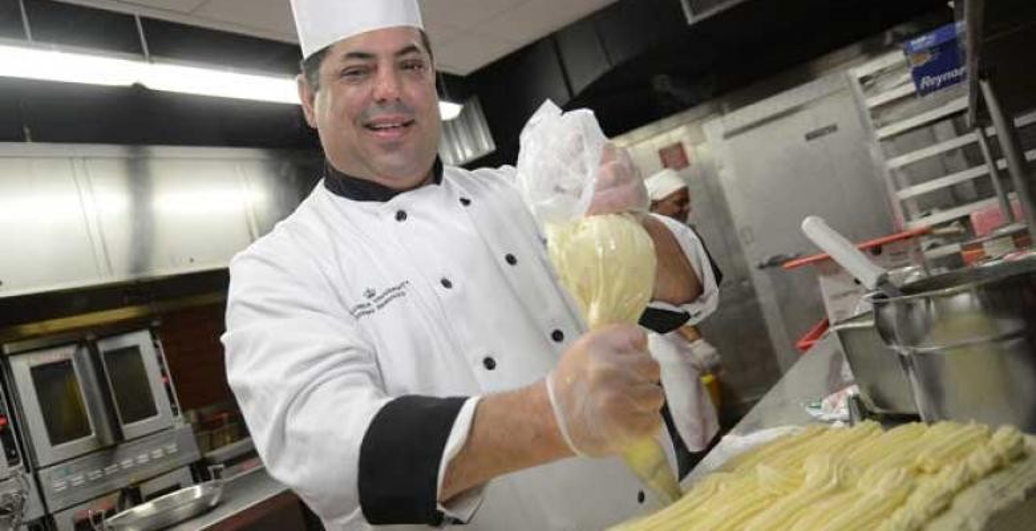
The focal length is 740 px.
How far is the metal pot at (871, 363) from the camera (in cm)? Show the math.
Edges: (855, 315), (895, 415)
True size ≈ 18.0 cm
Size in pixels = sqrt((895 - 855)^2 + (415 - 315)^2) = 108 px
Distance from the camera = focal length * true size / size in pixels = 740 * 18.0 / 108 = 123.3 cm
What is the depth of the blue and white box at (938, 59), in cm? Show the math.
Edges: (908, 67), (964, 48)
True size ≈ 25.8 cm
Size in pixels = sqrt((964 - 908)^2 + (67 - 48)^2) = 59 px
Distance from the camera = focal length * true size / size in pixels = 740 * 25.8 / 59 = 323.6 cm
